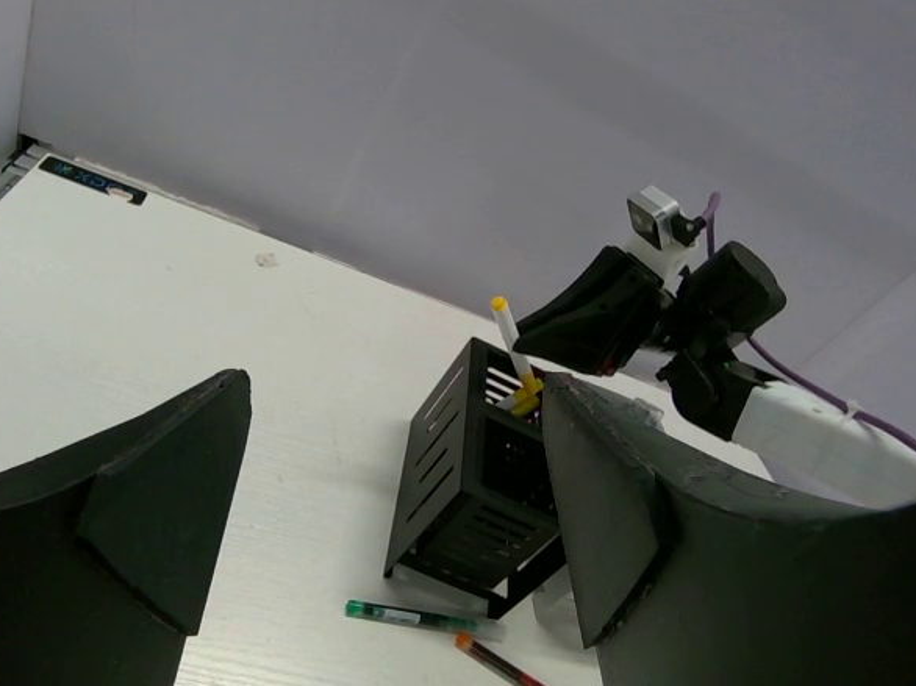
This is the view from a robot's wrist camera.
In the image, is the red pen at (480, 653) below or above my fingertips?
below

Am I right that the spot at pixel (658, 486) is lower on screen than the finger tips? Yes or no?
yes

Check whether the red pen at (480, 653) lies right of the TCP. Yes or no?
yes

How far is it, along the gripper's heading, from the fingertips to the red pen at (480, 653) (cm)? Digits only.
1.8

